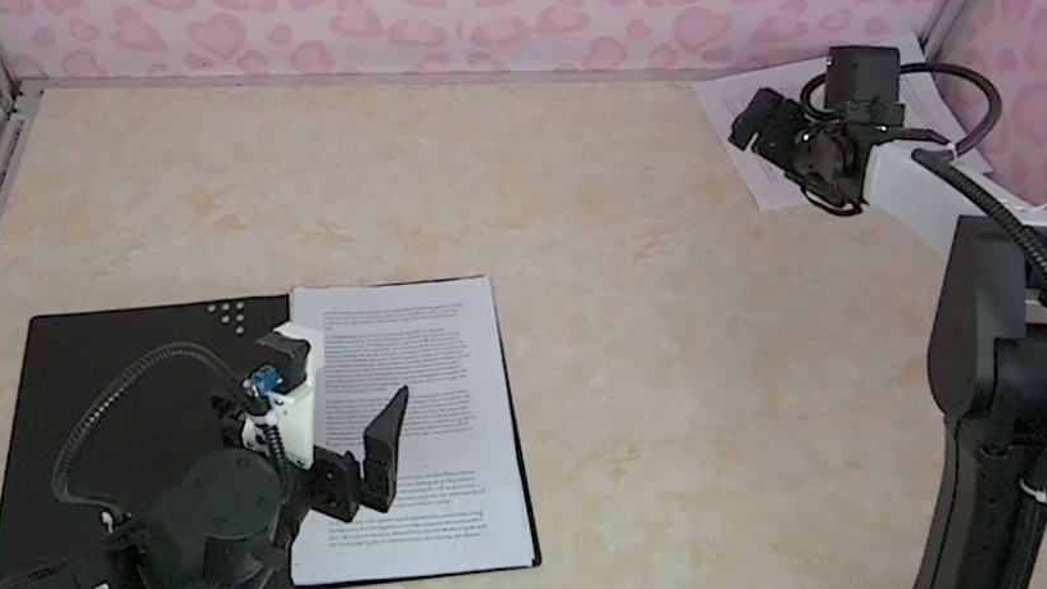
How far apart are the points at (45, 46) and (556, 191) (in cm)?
67.1
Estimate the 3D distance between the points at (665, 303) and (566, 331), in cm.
11.2
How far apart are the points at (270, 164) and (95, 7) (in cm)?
29.4
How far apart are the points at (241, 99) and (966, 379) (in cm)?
87.2
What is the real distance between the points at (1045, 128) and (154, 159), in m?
1.01
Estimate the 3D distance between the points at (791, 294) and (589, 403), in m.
0.26
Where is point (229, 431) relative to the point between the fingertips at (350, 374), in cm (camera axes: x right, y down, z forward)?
-8.1, 2.5, -7.0
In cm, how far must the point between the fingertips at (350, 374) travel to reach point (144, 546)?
21.1
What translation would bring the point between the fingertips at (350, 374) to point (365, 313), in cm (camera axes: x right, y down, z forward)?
-0.2, -0.5, 26.5
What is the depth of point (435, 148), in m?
1.17
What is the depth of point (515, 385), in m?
0.96
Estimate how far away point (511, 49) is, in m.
1.24
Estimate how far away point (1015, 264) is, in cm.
58.2
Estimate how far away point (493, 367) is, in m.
0.96
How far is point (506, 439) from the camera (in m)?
0.92
